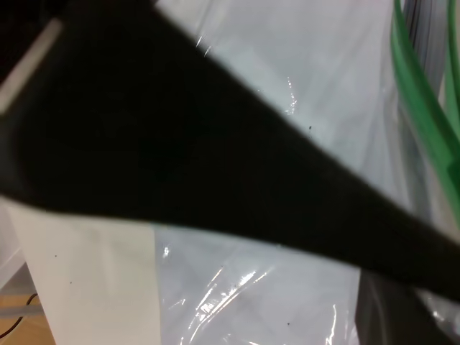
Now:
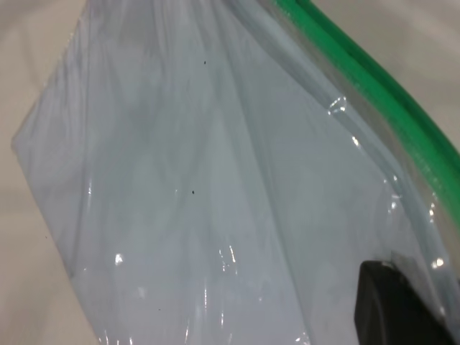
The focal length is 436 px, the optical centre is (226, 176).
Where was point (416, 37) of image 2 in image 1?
out of view
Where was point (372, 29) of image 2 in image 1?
out of view
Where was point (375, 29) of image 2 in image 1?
out of view
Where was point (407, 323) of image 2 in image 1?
on the gripper
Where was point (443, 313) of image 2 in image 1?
on the gripper
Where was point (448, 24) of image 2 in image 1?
out of view
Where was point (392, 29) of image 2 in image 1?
out of view
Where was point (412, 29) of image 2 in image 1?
out of view
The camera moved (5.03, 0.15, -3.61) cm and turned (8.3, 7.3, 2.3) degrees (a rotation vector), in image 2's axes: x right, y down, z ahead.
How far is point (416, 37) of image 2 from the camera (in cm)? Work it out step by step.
In image 1: out of view, so can't triangulate
Depth by eye ≈ 21.8 cm
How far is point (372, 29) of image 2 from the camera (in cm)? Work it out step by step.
In image 1: out of view, so can't triangulate
Depth by eye ≈ 22.7 cm
